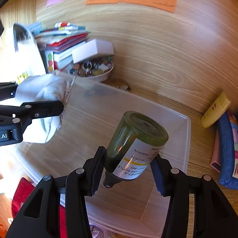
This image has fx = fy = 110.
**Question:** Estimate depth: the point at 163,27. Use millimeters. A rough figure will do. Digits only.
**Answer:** 158

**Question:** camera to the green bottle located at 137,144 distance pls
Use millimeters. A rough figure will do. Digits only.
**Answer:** 73

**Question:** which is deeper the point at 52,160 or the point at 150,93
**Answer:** point at 150,93

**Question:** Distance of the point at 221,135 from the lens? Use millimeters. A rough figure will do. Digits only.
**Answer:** 164

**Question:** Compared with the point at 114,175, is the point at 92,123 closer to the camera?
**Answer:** No.

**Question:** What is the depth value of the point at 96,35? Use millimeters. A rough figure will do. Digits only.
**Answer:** 223

